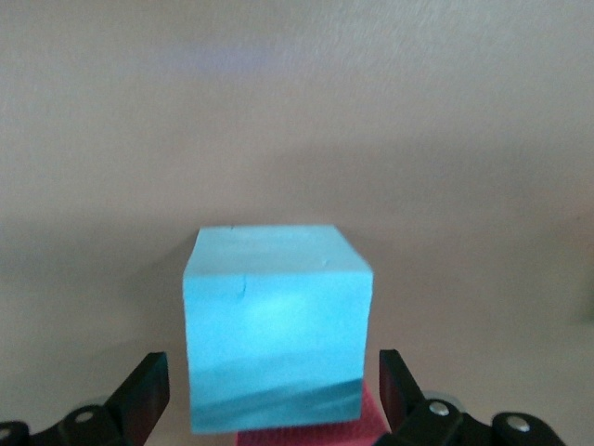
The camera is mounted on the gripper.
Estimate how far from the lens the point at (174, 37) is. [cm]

14.3 centimeters

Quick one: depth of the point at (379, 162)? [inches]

6.5 inches

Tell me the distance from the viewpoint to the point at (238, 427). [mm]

126 millimeters

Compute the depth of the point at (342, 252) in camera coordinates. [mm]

138 millimeters

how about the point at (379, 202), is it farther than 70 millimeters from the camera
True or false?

true

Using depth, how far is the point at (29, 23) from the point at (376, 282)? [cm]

18.2 centimeters

